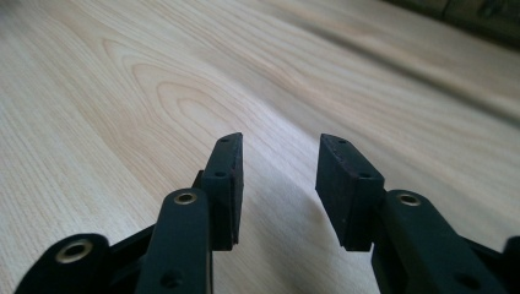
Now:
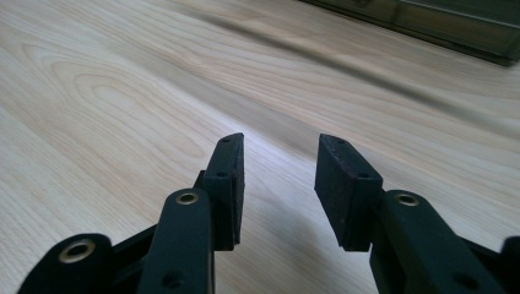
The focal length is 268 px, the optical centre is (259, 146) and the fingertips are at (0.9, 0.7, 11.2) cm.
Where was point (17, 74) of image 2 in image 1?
[96, 73]
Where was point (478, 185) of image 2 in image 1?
out of view
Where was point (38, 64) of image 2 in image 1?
[118, 64]
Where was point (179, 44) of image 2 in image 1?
[279, 58]
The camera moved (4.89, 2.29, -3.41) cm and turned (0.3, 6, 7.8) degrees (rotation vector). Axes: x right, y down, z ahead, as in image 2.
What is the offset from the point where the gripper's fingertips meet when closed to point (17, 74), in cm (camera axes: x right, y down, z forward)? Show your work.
Same point in image 1: (96, 73)
Lens distortion: small
With the camera's turn undone = (96, 73) rotated by (-0.3, -6, -7.8) degrees = (46, 95)
Disparity in x = 46 - 17 = 29 px
Pixels from centre = 46 - 259 = -213 px
Depth = (focal length × move right - pixels from centre × move ahead) / disparity = (268 × 4.89 - (-213) × (-3.41)) / 29 = (1310.52 - 726.33) / 29 = 584.19 / 29 = 20.1 cm
Right of the camera ≈ -18.3 cm
Down from the camera ≈ -5.5 cm
From the fingertips = (right, down, depth) - fingertips = (-18.3, -5.5, 20.1) - (0.9, 0.7, 11.2) = (-19.2, -6.2, 8.9) cm
If I closed now, would that point be between the fingertips? no
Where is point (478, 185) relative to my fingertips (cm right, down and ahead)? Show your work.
Same point in image 1: out of view, so can't triangulate
Estimated depth ≈ 12.7 cm
Right of the camera = (x - centre x) × depth / focal length = (478 - 259) × 12.7 / 268 = 10.4 cm
Down from the camera = (y - centre y) × depth / focal length = (185 - 146) × 12.7 / 268 = 1.8 cm
From the fingertips = (right, down, depth) - fingertips = (10.4, 1.8, 12.7) - (0.9, 0.7, 11.2) = (9.5, 1.1, 1.5) cm
If I closed now, would that point be between the fingertips? no
